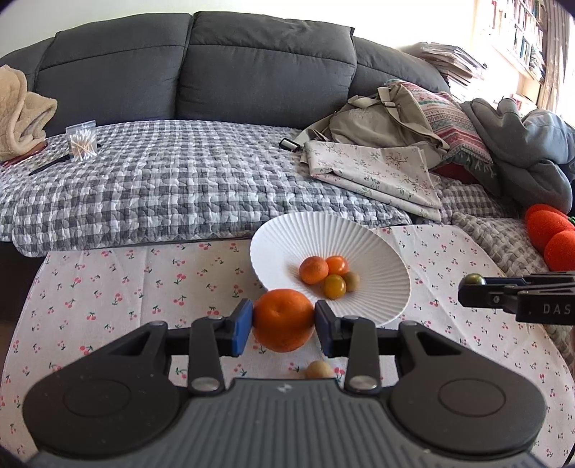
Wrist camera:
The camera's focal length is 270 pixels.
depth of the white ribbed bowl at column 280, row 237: 372 mm
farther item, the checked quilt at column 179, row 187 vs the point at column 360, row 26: the point at column 360, row 26
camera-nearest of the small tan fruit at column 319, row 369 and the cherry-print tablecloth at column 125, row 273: the small tan fruit
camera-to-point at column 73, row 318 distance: 240 mm
